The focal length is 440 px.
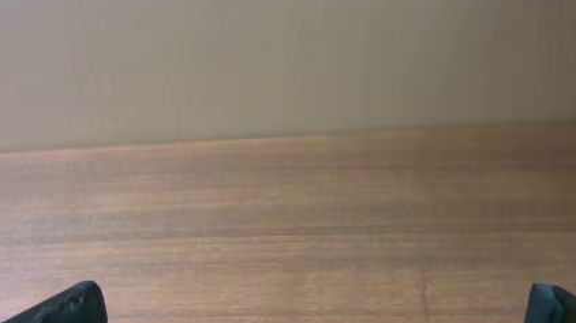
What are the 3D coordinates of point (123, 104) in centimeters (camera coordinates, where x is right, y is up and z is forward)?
(-23.1, 8.2, 64.3)

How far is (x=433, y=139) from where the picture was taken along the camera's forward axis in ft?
1.908

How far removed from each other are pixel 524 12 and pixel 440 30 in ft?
0.356

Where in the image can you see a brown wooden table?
[340, 213]

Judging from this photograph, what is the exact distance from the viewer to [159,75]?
61.8 cm

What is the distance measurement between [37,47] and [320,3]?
1.262 feet

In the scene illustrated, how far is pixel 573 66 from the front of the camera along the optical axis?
560 mm

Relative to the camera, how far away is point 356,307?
1.118 ft

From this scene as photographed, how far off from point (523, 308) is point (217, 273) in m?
0.247

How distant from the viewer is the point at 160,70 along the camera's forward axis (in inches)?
24.18

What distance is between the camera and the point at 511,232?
1.299ft

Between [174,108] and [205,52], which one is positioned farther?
[174,108]

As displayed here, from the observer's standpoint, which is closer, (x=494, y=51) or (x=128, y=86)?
(x=494, y=51)

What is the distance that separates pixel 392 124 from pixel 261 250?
302 millimetres

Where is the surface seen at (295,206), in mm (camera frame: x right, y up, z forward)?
(9, -47, 475)

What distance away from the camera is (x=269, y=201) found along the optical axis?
0.489 metres

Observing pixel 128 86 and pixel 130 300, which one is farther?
pixel 128 86

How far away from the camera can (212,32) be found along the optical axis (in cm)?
58.3

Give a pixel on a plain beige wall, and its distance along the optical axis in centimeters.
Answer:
(298, 22), 56.7 centimeters
